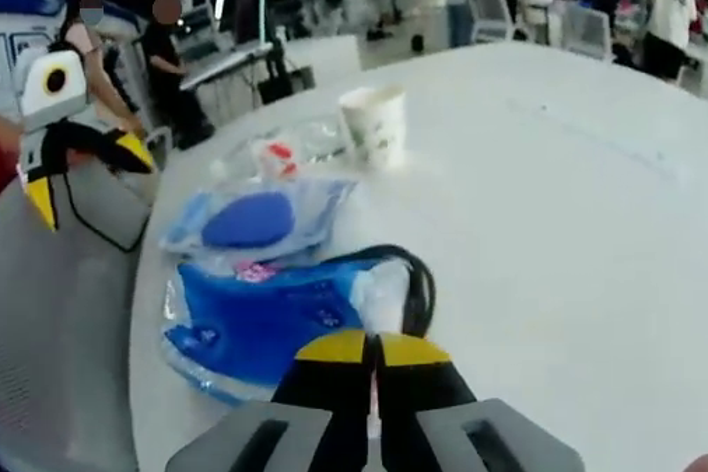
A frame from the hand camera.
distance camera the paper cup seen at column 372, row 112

~11.0in

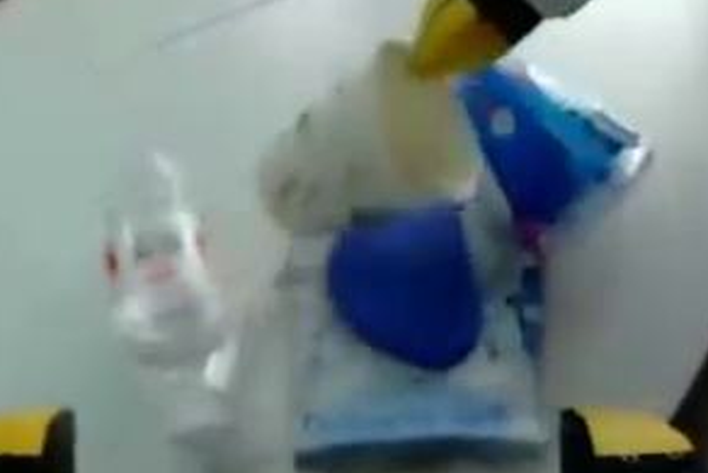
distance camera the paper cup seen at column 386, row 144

~7.1in

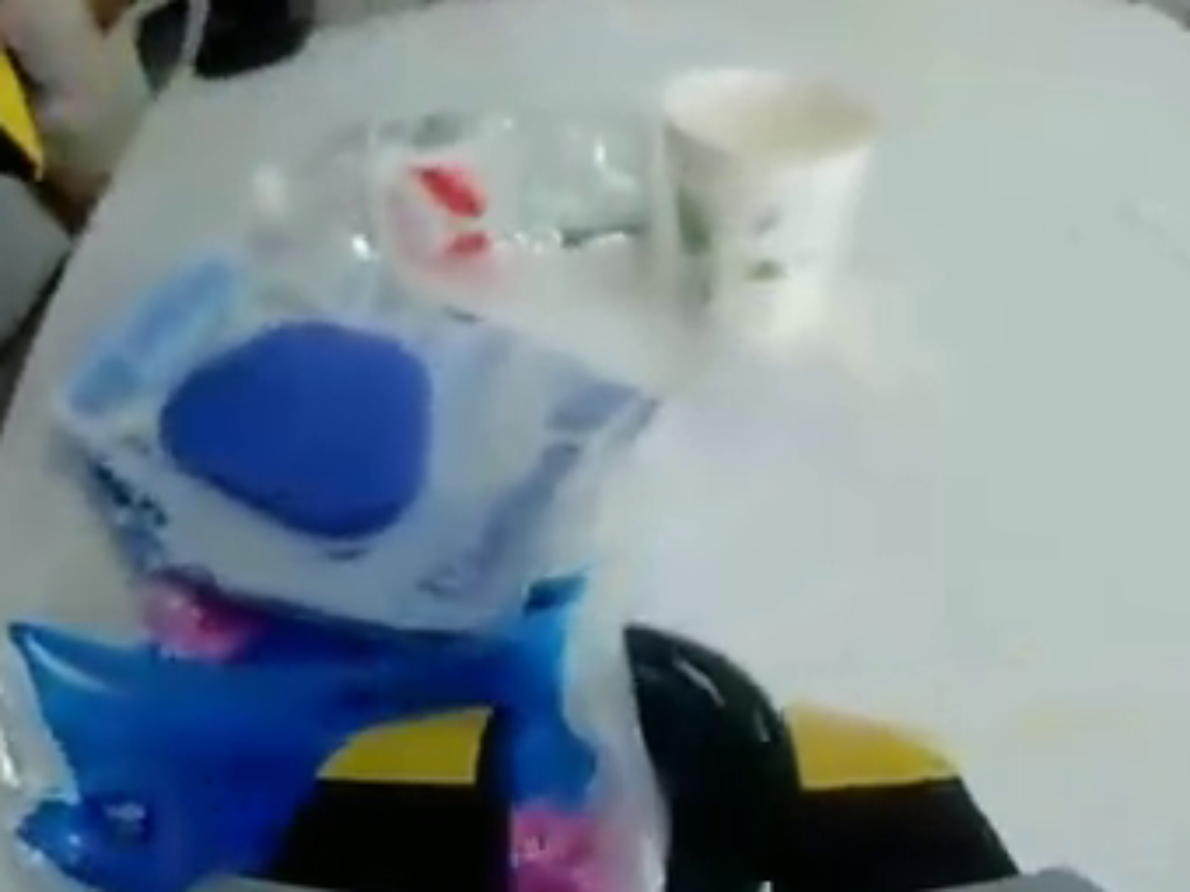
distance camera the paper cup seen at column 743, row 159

~8.1in

